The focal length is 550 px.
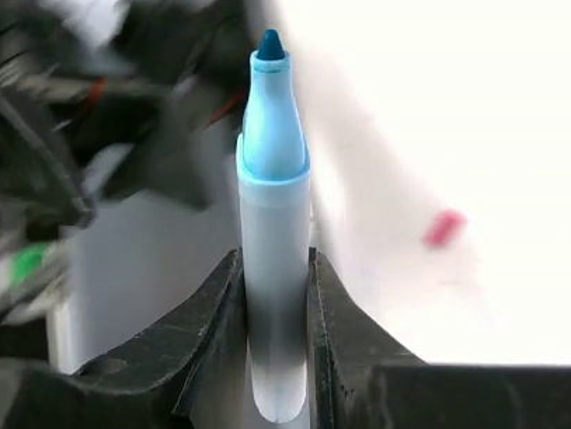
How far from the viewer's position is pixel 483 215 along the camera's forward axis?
41.4cm

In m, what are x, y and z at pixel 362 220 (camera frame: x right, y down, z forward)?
(0.069, 0.005, 0.494)

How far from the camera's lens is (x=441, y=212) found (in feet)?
1.442

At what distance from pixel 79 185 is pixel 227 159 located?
376 millimetres

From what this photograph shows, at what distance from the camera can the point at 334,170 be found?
52.1cm

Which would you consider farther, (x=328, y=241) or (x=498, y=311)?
(x=328, y=241)

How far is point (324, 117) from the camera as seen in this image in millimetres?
535

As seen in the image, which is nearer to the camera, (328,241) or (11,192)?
(11,192)

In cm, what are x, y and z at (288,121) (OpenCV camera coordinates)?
(0.1, -1.7, 9.9)

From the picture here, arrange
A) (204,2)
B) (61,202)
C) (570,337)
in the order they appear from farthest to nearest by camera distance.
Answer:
1. (204,2)
2. (570,337)
3. (61,202)

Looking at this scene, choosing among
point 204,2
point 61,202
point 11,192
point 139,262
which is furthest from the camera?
point 139,262

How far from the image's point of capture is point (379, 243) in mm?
480

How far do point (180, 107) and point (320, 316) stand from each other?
0.265 metres

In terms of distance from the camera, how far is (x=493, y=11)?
0.419 meters

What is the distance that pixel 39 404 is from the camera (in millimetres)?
34

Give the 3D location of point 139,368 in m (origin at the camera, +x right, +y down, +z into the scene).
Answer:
(-0.020, 0.021, 0.076)

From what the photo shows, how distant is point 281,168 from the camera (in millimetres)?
101

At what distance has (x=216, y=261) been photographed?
2.084 feet

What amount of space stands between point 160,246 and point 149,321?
99 mm

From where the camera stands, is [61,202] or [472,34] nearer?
[61,202]

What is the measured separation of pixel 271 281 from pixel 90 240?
790 mm

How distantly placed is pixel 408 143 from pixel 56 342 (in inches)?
27.38

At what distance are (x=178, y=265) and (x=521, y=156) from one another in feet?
1.416
